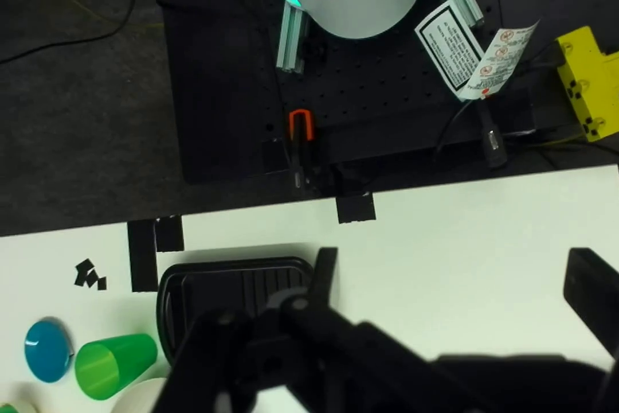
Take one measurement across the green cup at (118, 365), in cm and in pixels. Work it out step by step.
True size ≈ 7.0 cm
Edge pixels: (100, 340), (130, 383)
Apparent size = √((130 - 100)² + (383 - 340)²) = 52 px
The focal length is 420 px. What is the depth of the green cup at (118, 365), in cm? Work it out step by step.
Depth = focal length · true size / apparent size = 420 · 7.0 / 52 = 56.5 cm
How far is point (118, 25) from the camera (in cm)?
161.7
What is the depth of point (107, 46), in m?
1.637
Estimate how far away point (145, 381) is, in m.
0.591
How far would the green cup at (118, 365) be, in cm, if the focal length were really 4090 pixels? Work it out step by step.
Depth = focal length · true size / apparent size = 4090 · 7.0 / 52 = 550.6 cm
